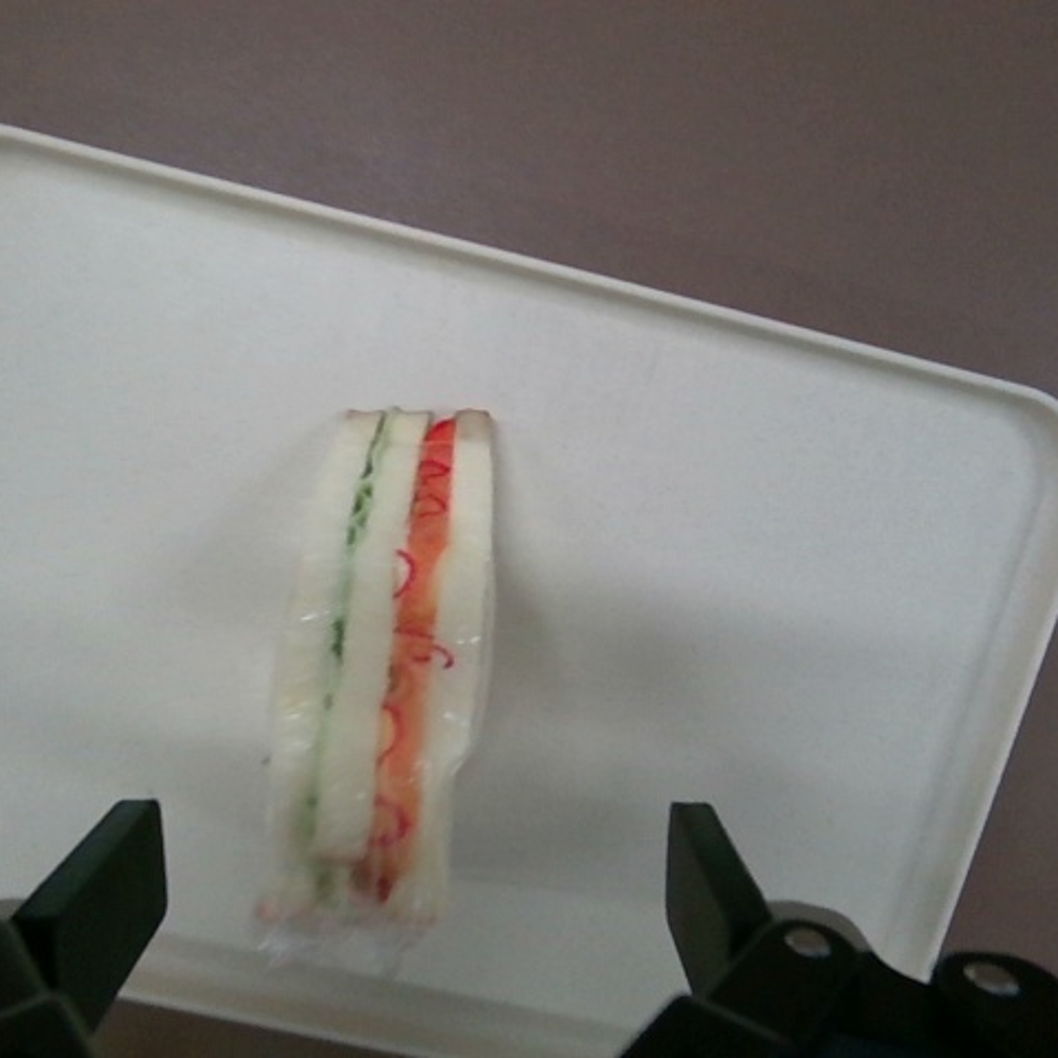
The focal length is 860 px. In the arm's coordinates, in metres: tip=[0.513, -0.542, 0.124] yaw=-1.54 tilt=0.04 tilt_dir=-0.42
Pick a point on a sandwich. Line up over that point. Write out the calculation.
Sandwich: at (389, 657)
Going straight down, the gripper lands at: (430, 751)
Gap right in the picture ≈ -0.009 m
Gap up in the picture ≈ 0.020 m
Picture right, in the arm's axes = (cos(yaw), sin(yaw)) = (cos(-1.54), sin(-1.54)) = (0.031, -1.000)
Picture up, in the arm's axes = (-sin(yaw), cos(yaw)) = (1.000, 0.031)
Move = gap right × picture right + gap up × picture up = -0.009 × (0.031, -1.000) + 0.020 × (1.000, 0.031) = (0.020, 0.010) m
Target = tip + move = (0.513, -0.542) + (0.020, 0.010) = (0.533, -0.532) m
Distance to move = √(0.020² + 0.010²) = 0.022 m
Lined up before the move (within 0.02 m)? 0.022 ≥ 0.02, so no
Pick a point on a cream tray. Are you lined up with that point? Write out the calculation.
Cream tray: at (84, 400)
Going straight down, the gripper lands at: (430, 751)
Gap right in the picture ≈ -0.110 m
Gap up in the picture ≈ 0.083 m
Picture right, in the arm's axes = (cos(yaw), sin(yaw)) = (cos(-1.54), sin(-1.54)) = (0.031, -1.000)
Picture up, in the arm's axes = (-sin(yaw), cos(yaw)) = (1.000, 0.031)
Move = gap right × picture right + gap up × picture up = -0.110 × (0.031, -1.000) + 0.083 × (1.000, 0.031) = (0.080, 0.113) m
Target = tip + move = (0.513, -0.542) + (0.080, 0.113) = (0.593, -0.429) m
Distance to move = √(0.080² + 0.113²) = 0.138 m
Lined up (within 0.02 m)? 0.138 ≥ 0.02, so no
